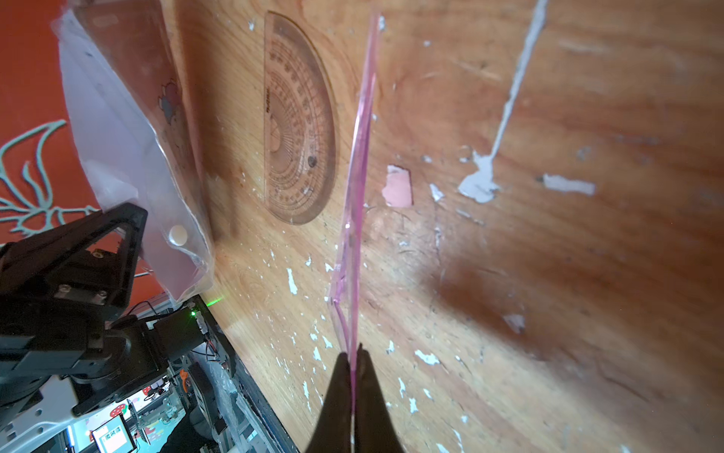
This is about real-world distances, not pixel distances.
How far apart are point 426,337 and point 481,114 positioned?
8.4 centimetres

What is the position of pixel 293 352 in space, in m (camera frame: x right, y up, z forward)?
(-0.052, -0.105, 0.217)

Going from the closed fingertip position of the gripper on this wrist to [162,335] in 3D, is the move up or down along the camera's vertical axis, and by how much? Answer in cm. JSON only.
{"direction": "down", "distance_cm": 10.5}

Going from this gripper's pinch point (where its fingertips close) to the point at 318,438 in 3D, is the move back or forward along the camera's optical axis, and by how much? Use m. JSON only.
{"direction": "back", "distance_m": 0.035}

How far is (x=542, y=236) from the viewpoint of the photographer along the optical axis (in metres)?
0.070

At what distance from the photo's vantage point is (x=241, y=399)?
0.425 m

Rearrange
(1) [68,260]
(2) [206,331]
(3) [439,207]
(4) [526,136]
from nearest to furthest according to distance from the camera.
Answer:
(4) [526,136] → (3) [439,207] → (1) [68,260] → (2) [206,331]

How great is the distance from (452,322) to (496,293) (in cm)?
2.3

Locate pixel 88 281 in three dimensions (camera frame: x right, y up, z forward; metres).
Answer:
(-0.191, -0.041, 0.182)

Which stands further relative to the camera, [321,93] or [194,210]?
[194,210]

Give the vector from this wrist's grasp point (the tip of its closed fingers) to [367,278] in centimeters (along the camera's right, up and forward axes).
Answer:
(0.6, 2.4, 3.0)

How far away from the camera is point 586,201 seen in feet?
0.204

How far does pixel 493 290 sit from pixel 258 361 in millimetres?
296

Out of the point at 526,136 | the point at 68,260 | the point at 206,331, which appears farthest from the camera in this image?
the point at 206,331

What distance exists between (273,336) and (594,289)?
0.776ft

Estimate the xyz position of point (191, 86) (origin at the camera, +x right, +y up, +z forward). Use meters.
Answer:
(-0.128, 0.099, 0.200)

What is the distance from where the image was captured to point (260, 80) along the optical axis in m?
0.137

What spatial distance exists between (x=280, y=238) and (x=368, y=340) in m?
0.085

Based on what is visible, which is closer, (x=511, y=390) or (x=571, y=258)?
(x=571, y=258)

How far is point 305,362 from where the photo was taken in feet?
0.678

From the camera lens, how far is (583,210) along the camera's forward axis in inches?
2.48

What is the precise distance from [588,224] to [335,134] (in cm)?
9.0

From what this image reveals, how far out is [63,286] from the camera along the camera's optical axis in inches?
6.73

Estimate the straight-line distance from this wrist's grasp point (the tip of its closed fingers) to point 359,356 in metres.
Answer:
0.008

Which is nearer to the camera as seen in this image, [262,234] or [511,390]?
[511,390]

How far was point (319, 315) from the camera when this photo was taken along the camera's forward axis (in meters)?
0.168

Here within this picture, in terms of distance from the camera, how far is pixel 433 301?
0.102m
